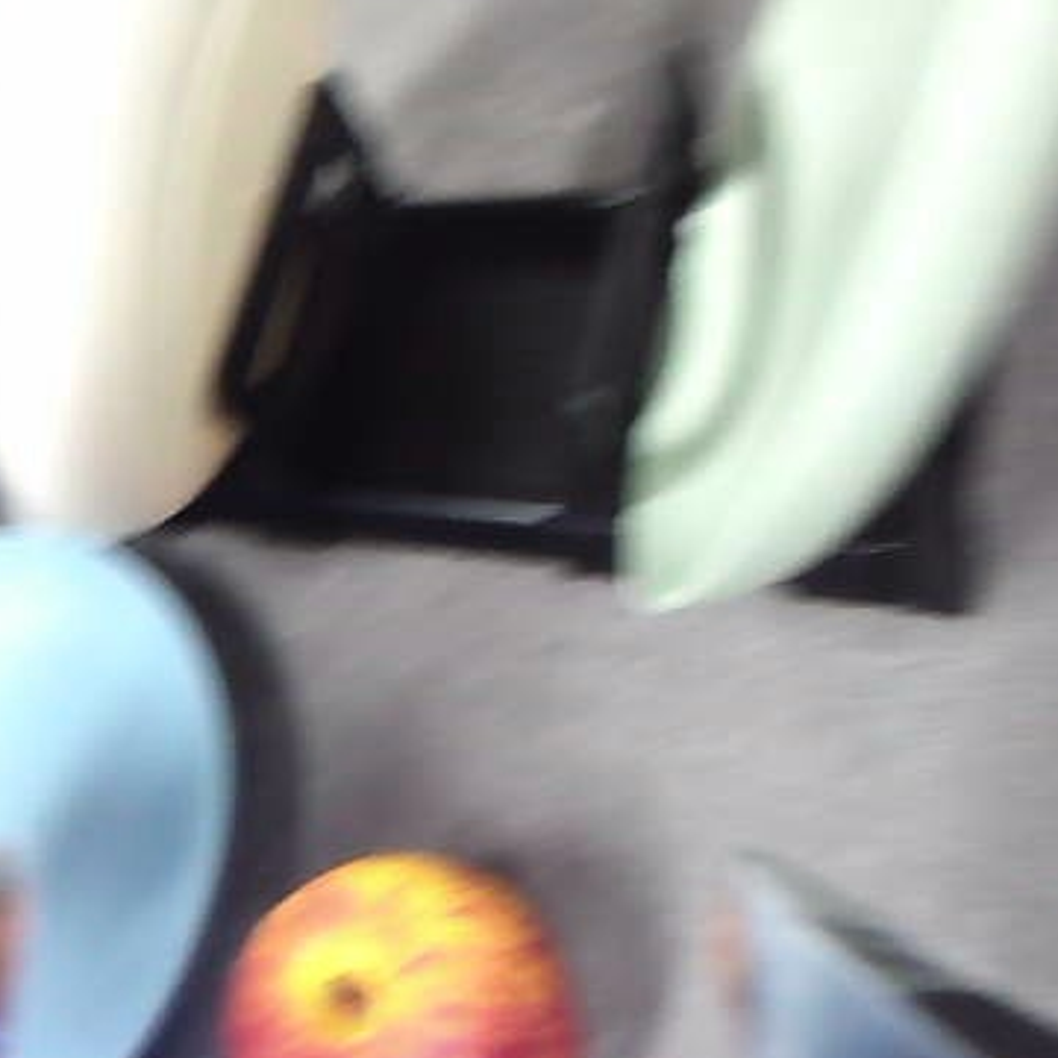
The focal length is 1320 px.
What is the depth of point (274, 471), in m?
0.375
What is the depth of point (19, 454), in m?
0.282
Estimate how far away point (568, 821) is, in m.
0.331
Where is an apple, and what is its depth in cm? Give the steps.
Position in the image: (401, 1035)
Edge pixels: (224, 1024), (577, 1024)
Size in the image = 577 − 224 = 353 px
Real size ≈ 7.7 cm
Distance from the camera = focal length × real size ÷ size in the image = 1320 × 7.7 ÷ 353 = 28.8 cm
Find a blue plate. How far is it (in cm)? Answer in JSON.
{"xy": [10, 697], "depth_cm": 42.4}
